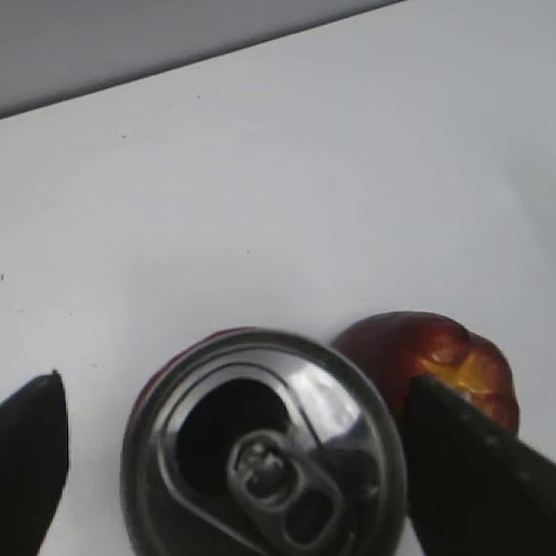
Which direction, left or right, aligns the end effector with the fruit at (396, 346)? right
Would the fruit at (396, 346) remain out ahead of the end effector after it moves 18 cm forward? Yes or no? no
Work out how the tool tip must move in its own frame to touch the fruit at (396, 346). 5.9 cm right, 2.7 cm down, 7.8 cm forward
